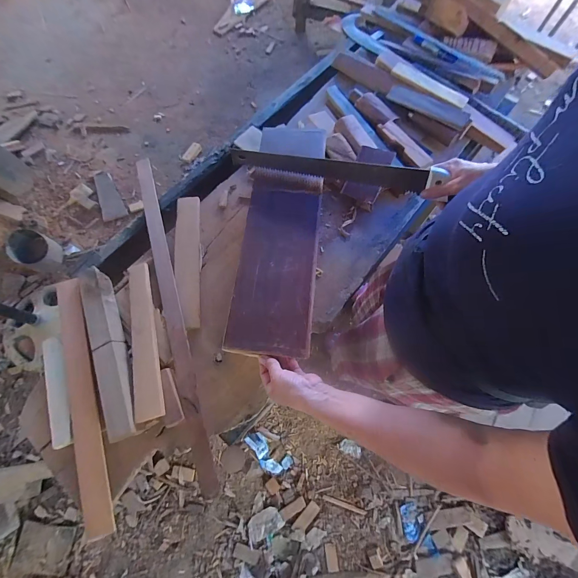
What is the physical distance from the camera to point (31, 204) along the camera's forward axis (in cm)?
154.2

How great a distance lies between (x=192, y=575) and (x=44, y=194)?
190.5 centimetres

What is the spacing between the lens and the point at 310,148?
0.663m

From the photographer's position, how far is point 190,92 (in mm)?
1795

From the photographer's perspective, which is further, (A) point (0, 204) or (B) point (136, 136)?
(B) point (136, 136)

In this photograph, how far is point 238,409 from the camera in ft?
1.785

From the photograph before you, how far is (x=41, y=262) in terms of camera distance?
53.39 inches

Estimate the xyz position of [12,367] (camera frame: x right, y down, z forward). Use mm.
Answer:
(-1192, 338, 1232)

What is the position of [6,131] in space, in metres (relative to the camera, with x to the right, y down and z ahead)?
(-1.749, -0.974, 1.770)

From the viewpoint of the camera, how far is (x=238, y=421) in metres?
0.539

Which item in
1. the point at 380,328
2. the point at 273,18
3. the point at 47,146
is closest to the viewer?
the point at 380,328

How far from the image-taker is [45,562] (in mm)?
1013

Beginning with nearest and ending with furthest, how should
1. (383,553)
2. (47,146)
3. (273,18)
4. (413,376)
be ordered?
(413,376)
(383,553)
(47,146)
(273,18)

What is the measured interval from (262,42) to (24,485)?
273.8 cm

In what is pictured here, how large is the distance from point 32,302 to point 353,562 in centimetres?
174.5

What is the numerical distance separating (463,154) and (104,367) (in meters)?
0.976

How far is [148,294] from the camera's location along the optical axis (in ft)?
1.994

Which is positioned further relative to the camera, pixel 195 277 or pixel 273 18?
pixel 273 18

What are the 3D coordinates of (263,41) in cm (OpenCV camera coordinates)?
(-17.8, -171.6, 198.3)

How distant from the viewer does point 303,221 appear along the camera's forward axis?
552 millimetres

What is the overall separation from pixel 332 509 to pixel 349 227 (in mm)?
1063

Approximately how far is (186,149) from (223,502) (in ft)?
5.820

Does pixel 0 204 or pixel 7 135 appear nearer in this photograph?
pixel 0 204
